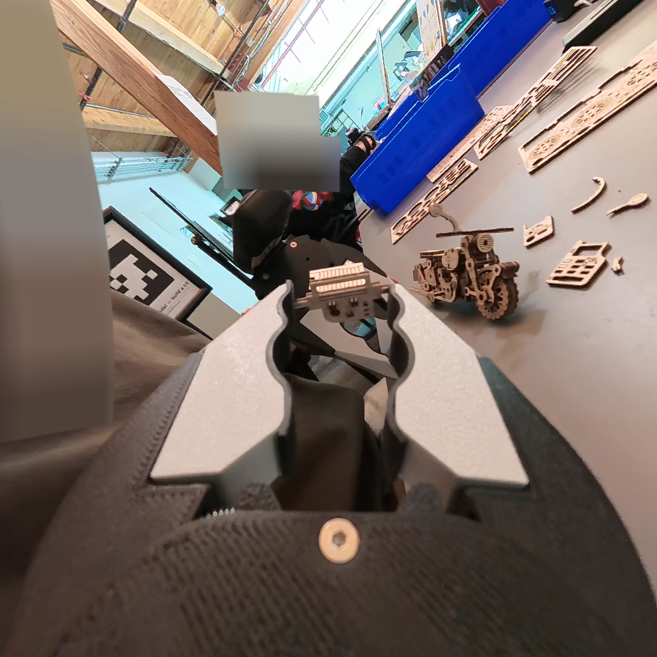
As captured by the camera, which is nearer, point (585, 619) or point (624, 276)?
point (585, 619)

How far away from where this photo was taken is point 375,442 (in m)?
0.314

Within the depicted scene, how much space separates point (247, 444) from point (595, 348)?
0.180m

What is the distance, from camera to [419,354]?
0.093 m

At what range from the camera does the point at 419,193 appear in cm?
62.6

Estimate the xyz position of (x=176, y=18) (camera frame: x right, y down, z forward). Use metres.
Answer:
(-1.880, -3.846, 3.972)

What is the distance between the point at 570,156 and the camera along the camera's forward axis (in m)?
0.289

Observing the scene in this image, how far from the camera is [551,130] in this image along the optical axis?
13.82 inches

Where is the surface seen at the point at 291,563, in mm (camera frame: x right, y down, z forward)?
(-5, 34, 49)

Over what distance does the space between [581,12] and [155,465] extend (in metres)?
0.926

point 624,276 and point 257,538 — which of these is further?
point 624,276

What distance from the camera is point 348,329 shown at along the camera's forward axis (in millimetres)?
493

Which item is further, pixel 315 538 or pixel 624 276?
pixel 624 276

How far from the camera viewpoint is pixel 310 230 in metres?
1.211

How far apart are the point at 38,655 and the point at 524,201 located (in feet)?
1.249

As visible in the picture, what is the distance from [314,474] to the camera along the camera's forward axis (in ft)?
0.889

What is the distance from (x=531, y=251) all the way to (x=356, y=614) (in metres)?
0.277

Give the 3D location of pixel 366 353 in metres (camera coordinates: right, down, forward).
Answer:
(0.032, 0.020, 0.268)

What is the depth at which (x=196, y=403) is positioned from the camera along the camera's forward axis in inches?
3.12

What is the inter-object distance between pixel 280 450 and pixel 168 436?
0.93 inches

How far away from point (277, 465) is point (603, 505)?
63 millimetres
